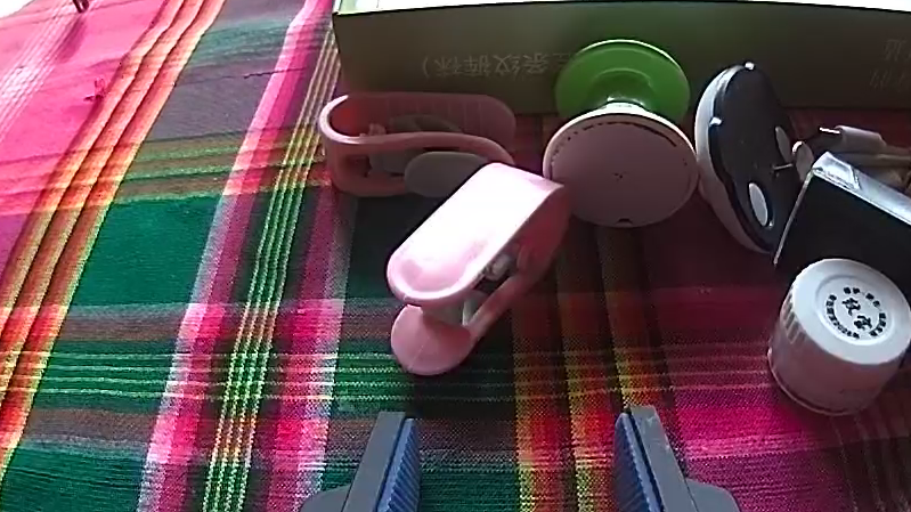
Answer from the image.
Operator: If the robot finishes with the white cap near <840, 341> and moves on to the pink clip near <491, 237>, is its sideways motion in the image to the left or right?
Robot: Left
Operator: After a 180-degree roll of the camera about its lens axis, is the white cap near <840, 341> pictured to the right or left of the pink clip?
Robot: Left
